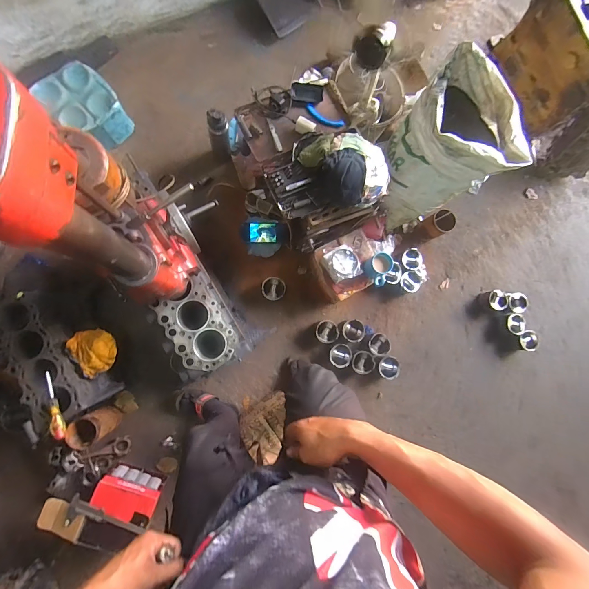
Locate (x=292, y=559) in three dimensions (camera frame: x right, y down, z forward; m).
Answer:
(-0.002, 0.235, 0.274)

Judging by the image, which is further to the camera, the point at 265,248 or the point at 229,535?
the point at 265,248

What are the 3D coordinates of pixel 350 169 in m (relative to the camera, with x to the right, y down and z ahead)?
(0.168, -0.372, 0.917)

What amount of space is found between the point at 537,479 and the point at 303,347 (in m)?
1.289

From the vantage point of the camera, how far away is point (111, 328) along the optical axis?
1162 millimetres

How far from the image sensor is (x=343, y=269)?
3.658 ft

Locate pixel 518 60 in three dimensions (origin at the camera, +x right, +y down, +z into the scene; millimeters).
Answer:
(1103, -1151, 1517)

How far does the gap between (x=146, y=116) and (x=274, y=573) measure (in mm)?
1553

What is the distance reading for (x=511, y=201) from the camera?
1.542 m

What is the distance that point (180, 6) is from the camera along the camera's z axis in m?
1.314

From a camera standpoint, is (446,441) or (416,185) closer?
(416,185)

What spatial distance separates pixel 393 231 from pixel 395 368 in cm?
60.5

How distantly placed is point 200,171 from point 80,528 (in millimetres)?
1331

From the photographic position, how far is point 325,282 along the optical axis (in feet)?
3.972

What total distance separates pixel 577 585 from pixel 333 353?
1.017m

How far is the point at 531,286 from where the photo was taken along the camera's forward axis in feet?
4.943

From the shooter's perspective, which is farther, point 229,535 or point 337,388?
point 337,388

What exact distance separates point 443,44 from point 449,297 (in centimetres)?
127.3

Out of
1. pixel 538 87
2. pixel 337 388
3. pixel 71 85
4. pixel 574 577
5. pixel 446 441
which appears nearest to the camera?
pixel 574 577

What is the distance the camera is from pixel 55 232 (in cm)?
31.4

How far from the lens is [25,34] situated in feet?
3.696

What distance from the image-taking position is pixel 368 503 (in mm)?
428

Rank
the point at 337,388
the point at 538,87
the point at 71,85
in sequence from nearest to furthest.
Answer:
the point at 337,388
the point at 71,85
the point at 538,87
